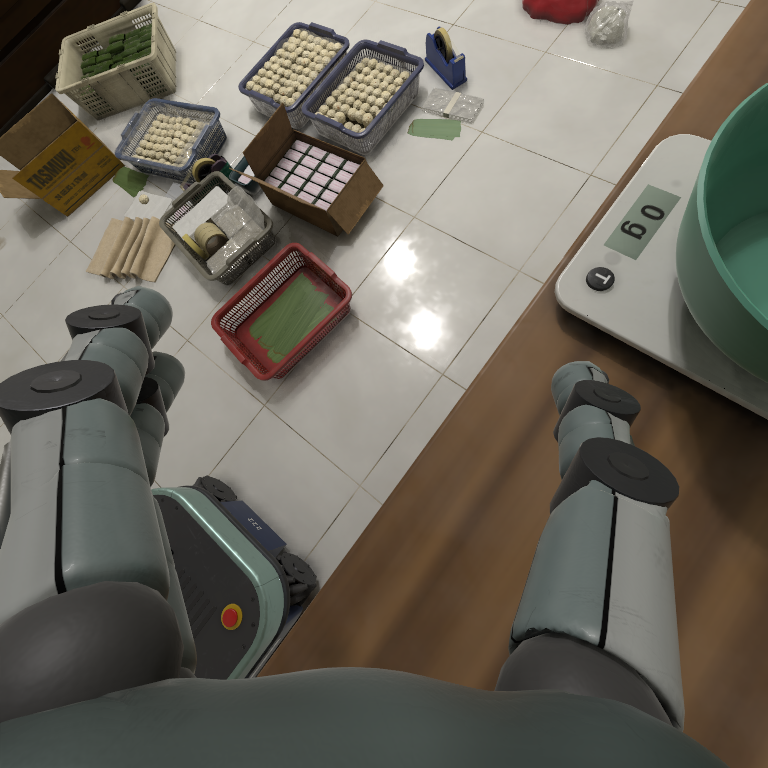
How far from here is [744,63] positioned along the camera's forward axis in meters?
0.30

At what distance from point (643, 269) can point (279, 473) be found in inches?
40.08

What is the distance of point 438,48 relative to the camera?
4.254 feet

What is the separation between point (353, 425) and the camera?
1.07m

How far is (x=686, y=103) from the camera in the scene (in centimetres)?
29.7

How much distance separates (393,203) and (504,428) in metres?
1.19

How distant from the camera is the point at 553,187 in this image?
1151mm

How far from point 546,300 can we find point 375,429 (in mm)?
815

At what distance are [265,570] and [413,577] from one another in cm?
68.9

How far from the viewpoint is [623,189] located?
287mm

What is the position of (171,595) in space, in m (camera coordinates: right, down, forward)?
(-0.037, 0.037, 0.063)

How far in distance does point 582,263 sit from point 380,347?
34.35 inches

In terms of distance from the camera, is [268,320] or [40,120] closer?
[268,320]

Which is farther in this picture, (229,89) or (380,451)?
(229,89)

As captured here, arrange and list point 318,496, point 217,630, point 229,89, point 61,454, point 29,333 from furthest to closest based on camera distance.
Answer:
point 229,89
point 29,333
point 318,496
point 217,630
point 61,454

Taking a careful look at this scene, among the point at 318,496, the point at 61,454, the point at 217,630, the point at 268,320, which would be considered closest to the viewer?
the point at 61,454

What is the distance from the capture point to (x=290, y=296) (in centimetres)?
122.0

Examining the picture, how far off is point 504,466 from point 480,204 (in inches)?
45.72

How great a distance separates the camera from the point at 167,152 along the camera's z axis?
144.7 cm

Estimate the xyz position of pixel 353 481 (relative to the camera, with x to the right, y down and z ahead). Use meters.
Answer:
(-0.087, 0.278, 1.025)

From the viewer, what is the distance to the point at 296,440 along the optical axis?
3.571 ft

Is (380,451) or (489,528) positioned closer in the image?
(489,528)

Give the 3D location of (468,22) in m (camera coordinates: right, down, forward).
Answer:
(0.331, -1.416, 1.408)
